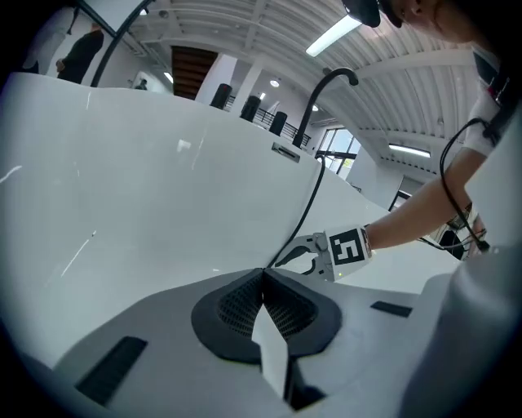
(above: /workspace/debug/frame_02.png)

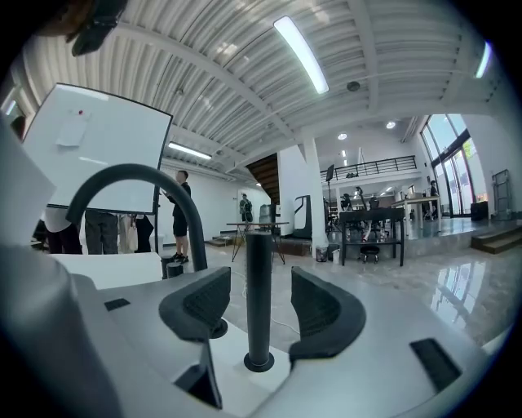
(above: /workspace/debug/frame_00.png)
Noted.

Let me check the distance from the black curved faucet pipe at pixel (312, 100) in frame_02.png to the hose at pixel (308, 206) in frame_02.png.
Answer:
40.4 cm
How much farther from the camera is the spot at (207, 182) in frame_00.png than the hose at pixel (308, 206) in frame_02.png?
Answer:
405.8 cm
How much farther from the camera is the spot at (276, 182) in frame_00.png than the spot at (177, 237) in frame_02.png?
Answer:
420.8 cm
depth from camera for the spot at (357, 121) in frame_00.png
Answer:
180.7 cm
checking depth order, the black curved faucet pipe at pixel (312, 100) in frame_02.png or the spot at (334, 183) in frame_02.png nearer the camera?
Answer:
the black curved faucet pipe at pixel (312, 100) in frame_02.png
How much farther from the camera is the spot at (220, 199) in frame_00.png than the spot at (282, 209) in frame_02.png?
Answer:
438.6 cm
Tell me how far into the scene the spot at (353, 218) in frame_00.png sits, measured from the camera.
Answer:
161.8 cm
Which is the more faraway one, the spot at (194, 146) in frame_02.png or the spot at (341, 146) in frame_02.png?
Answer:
the spot at (341, 146) in frame_02.png
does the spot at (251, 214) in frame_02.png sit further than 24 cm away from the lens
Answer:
yes
